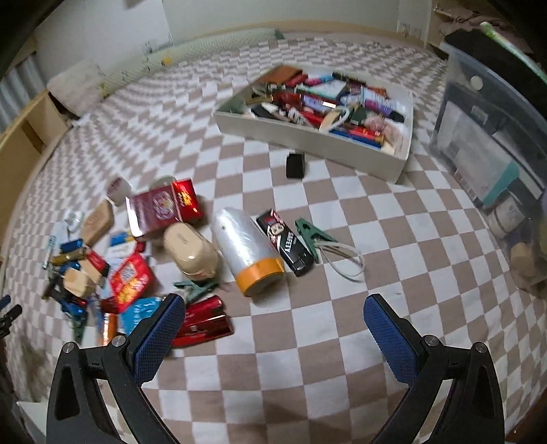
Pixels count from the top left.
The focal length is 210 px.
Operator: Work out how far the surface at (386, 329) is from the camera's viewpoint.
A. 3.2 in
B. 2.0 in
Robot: A
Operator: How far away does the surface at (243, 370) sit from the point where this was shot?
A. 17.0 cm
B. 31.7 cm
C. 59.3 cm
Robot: A
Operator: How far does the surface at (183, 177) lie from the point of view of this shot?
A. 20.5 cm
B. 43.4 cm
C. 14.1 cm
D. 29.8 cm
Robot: D
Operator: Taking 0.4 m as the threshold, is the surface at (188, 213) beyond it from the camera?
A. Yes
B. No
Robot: B
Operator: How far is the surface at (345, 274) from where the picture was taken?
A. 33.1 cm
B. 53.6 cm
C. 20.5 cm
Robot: C
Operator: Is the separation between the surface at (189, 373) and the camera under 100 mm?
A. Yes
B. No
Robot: B
